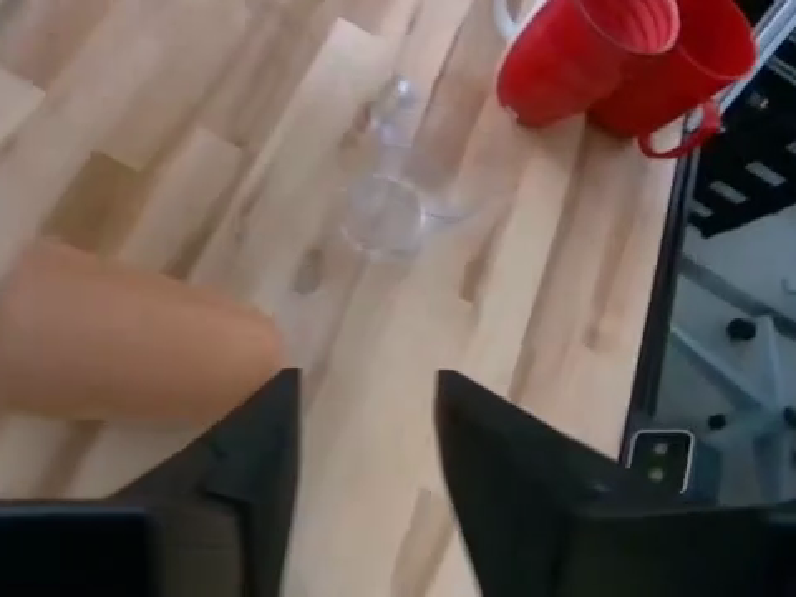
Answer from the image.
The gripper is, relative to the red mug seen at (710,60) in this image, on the left.
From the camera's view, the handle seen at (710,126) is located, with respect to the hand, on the right.
